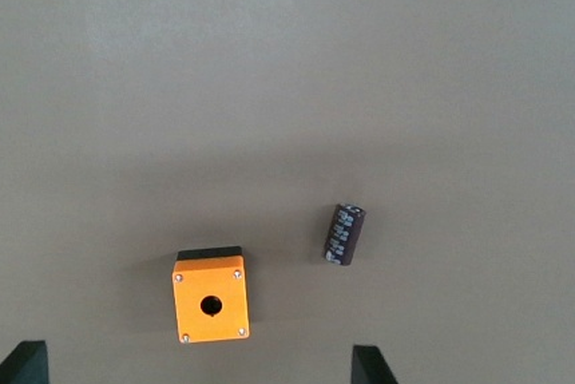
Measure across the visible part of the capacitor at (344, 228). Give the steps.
Actual size ≈ 6.6 cm
Opposite edges: (334, 264), (352, 205)
Size in the image = sqrt((352 - 334)^2 + (264 - 205)^2) = 62 px
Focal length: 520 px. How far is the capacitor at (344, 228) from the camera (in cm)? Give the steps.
Depth = focal length * actual size / size in the image = 520 * 6.6 / 62 = 55.4 cm
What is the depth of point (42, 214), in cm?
55.8
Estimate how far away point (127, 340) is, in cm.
58.9
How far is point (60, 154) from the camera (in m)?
0.55
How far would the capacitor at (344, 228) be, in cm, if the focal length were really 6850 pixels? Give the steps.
Depth = focal length * actual size / size in the image = 6850 * 6.6 / 62 = 729.2 cm
